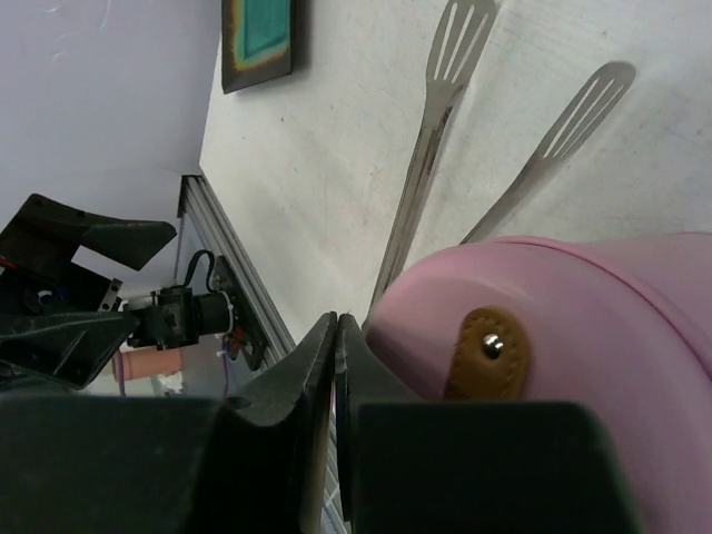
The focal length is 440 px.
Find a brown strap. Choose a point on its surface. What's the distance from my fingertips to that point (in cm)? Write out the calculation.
Where the fingertips would meet: at (337, 322), depth ≈ 14.9 cm
Brown strap: at (485, 373), depth ≈ 9.6 cm
Ahead = object depth - fingertip depth = 9.6 - 14.9 = -5.3 cm
Right of the fingertips ≈ 3.5 cm
Down from the fingertips ≈ 0.5 cm
Total distance = √(ahead² + right² + down²) = √((-5.3)² + 3.5² + 0.5²) = 6.4 cm
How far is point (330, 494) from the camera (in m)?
0.064
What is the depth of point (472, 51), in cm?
28.7
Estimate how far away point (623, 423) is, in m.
0.080
